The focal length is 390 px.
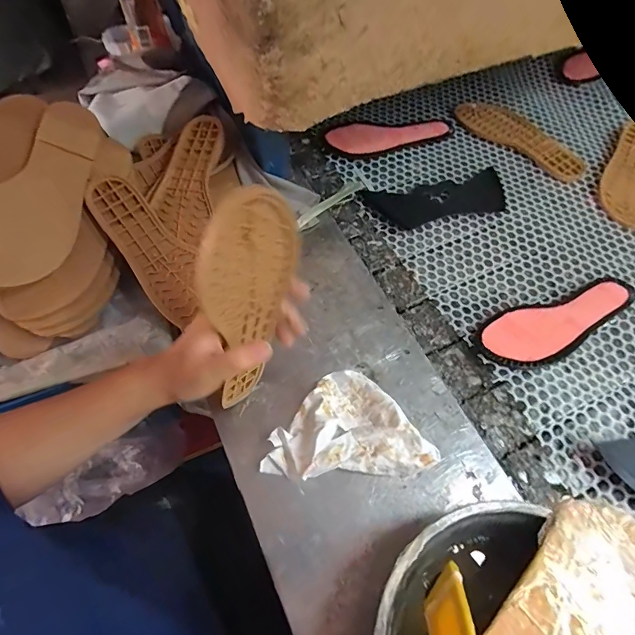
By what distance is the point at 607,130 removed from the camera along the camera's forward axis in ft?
2.167

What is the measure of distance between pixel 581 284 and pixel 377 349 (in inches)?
11.87

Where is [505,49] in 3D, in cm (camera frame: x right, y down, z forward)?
(24.0, -34.4, 50.2)

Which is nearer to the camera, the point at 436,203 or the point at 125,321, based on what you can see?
the point at 125,321

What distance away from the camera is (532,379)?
1.448 ft

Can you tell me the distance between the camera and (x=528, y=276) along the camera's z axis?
52.8 centimetres

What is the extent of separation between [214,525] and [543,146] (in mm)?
749

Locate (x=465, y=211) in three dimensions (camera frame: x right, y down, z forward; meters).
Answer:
(0.218, -0.157, 0.580)

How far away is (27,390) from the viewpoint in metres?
0.389

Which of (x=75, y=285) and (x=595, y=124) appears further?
(x=595, y=124)

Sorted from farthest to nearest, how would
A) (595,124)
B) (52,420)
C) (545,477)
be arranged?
(595,124) > (545,477) > (52,420)

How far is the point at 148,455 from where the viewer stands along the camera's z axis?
2.252ft

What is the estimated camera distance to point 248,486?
1.206 feet

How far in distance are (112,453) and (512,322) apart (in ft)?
2.114

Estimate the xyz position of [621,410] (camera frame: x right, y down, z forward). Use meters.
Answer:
(0.333, 0.102, 0.430)

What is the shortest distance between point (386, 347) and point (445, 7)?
1.240ft

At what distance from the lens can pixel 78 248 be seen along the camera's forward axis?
430 millimetres

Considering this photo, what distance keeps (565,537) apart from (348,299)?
298mm

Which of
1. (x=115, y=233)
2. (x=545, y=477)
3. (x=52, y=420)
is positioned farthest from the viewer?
(x=115, y=233)

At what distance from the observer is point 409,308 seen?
0.503 metres

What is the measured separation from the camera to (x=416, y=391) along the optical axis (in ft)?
1.379

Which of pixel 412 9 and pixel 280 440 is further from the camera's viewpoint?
pixel 412 9

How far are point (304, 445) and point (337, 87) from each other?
1.280 ft
